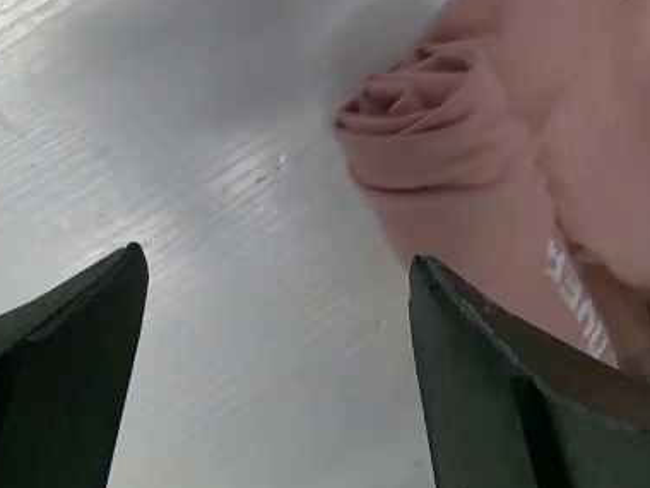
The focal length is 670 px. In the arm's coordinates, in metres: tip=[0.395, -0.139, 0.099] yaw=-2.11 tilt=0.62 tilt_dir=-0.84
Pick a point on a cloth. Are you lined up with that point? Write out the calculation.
Cloth: pixel (609, 132)
Spot straight below the gripper: (234, 166)
Error right in the image ≈ 0.142 m
Error up in the image ≈ 0.008 m
Image right, in the arm's axes = (cos(yaw), sin(yaw)) = (cos(-2.11), sin(-2.11)) = (-0.513, -0.858)
Image up, in the arm's axes = (-sin(yaw), cos(yaw)) = (0.858, -0.513)
Move = error right × image right + error up × image up = 0.142 × (-0.513, -0.858) + 0.008 × (0.858, -0.513) = (-0.066, -0.126) m
Target = tip + move = (0.395, -0.139) + (-0.066, -0.126) = (0.329, -0.265) m
Length of the move = √((-0.066)² + (-0.126)²) = 0.142 m
Lined up (within 0.02 m)? 0.142 ≥ 0.02, so no
